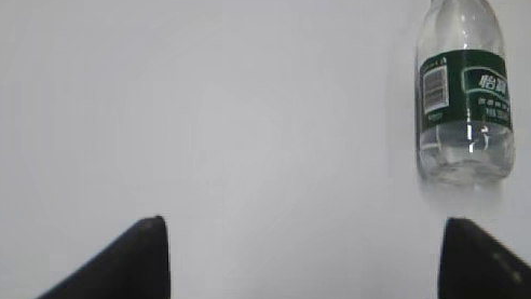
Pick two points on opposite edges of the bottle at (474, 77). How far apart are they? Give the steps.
Actual span ≈ 5.7 cm
Opposite edges: (418, 80), (505, 76)
Apparent span = √((505 − 418)² + (80 − 76)²) = 87 px
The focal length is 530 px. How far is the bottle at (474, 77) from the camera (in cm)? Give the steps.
Distance = focal length × actual span ÷ apparent span = 530 × 5.7 ÷ 87 = 34.7 cm
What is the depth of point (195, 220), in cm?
36.1
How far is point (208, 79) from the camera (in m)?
0.407
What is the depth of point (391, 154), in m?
0.386
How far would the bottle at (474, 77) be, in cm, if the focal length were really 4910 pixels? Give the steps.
Distance = focal length × actual span ÷ apparent span = 4910 × 5.7 ÷ 87 = 321.7 cm
